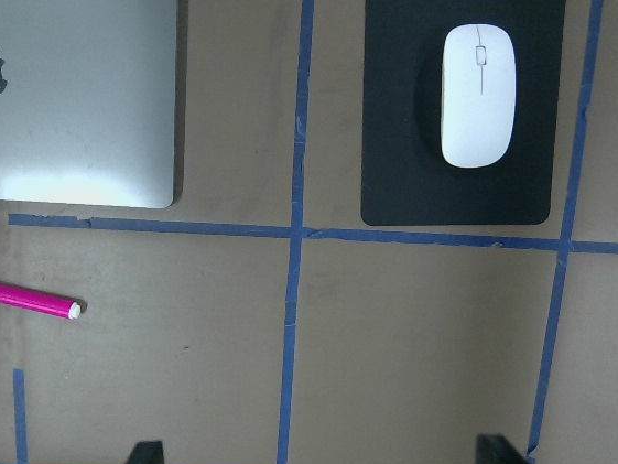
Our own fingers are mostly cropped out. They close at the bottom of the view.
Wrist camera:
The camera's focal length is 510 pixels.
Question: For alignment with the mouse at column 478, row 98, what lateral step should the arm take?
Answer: I'd say 15 cm right.

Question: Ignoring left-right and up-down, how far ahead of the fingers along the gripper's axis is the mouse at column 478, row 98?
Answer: Still 26 cm.

